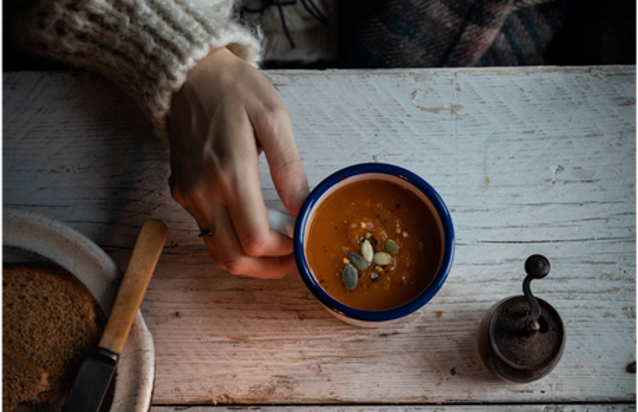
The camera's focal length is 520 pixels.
* **nearest to cam (point (168, 325)|the bowl of soup):** The bowl of soup
* **camera depth of the wooden pepper grinder:** 32 cm
* **the blue mug rim at (405, 305) vs point (499, 157) closest:** The blue mug rim at (405, 305)
* **nearest to cam (point (346, 296)|point (358, 136)):** Point (346, 296)
